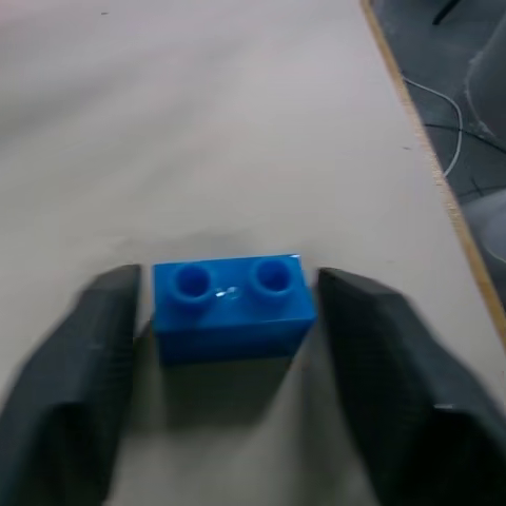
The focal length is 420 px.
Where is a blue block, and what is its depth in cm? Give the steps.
Position in the image: (229, 308)
Edges: (154, 315), (312, 303)
Size in pixels = sqrt((312 - 154)**2 + (315 - 303)**2) = 158 px
Actual size ~ 3.3 cm
Depth = focal length * actual size / size in pixels = 420 * 3.3 / 158 = 8.8 cm
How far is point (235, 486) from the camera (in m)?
0.082
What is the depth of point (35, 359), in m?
0.068
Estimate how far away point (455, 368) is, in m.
0.064
